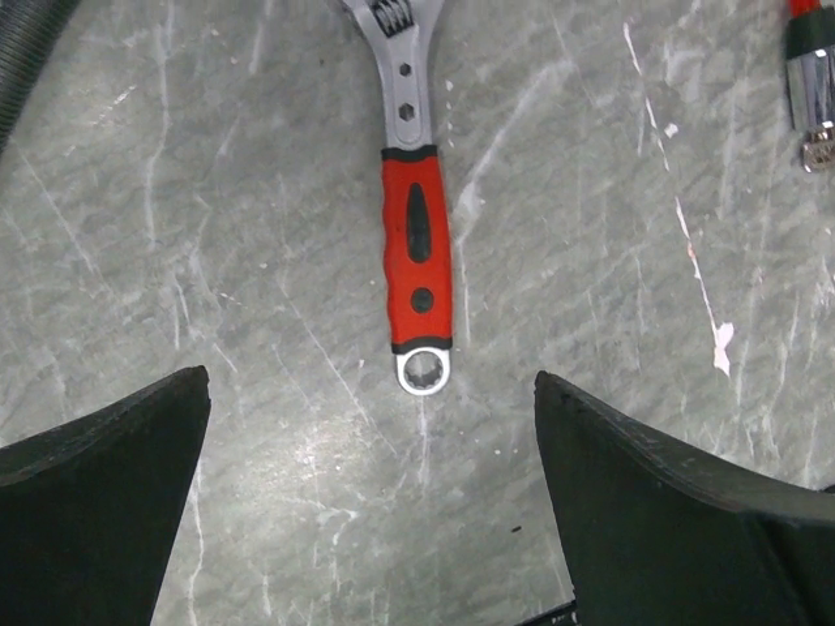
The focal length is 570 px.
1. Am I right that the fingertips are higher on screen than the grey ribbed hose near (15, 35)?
no
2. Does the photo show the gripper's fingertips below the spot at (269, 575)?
no
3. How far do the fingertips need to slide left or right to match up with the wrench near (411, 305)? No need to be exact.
15 mm right
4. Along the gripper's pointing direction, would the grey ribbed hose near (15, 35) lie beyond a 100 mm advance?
yes
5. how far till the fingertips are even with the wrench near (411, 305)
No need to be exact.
114 mm
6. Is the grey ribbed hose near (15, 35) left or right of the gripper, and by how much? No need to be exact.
169 mm left
